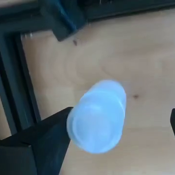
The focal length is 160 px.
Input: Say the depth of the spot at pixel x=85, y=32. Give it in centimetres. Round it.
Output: 14 cm
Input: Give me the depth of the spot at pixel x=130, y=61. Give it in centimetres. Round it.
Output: 13 cm
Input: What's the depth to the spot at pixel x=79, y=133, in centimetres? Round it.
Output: 8 cm
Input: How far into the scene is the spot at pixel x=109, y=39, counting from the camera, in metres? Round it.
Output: 0.13 m
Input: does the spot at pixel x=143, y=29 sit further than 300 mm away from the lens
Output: Nope
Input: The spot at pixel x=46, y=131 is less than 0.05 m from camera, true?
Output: Nope
